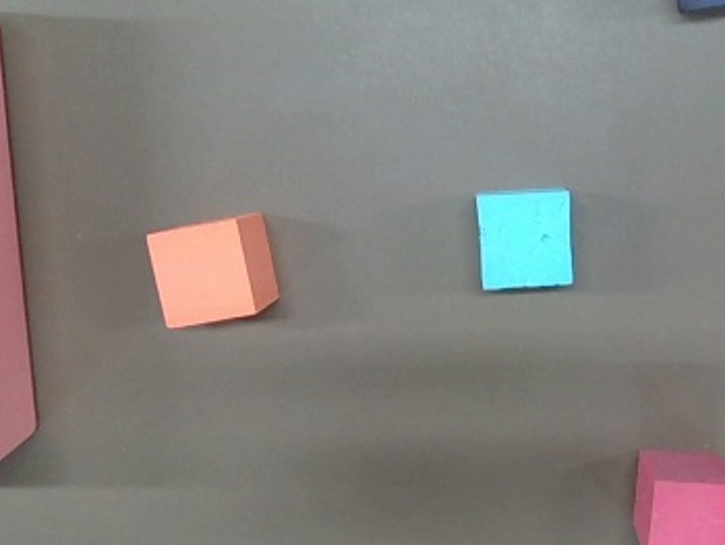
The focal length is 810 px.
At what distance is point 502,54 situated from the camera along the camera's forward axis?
53.9cm

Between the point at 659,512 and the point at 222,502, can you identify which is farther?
the point at 222,502

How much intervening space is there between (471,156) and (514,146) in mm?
31

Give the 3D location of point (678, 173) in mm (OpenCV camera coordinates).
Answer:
(217, -69, 530)

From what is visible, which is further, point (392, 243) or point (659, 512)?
point (392, 243)

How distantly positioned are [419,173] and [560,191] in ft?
0.352

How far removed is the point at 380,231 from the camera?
1.866 feet

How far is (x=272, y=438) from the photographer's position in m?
0.603

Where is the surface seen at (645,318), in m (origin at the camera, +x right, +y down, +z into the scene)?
(0.200, 0.032, 0.547)

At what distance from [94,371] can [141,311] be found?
5.9 centimetres

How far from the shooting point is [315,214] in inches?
22.63

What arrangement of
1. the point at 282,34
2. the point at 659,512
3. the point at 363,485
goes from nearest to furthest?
the point at 659,512 → the point at 282,34 → the point at 363,485

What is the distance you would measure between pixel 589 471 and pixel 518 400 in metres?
0.075

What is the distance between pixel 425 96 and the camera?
21.68 inches

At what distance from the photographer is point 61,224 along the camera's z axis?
1.985 feet

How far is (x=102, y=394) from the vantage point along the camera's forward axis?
619mm

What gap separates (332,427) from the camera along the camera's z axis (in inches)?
23.41

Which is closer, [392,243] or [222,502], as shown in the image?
[392,243]

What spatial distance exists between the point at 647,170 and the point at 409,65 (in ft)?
0.584

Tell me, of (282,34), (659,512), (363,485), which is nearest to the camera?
(659,512)

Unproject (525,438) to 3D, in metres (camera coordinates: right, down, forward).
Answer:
(0.119, 0.121, 0.573)

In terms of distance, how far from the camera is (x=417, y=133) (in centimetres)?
55.5

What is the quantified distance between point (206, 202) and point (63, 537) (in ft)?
0.926
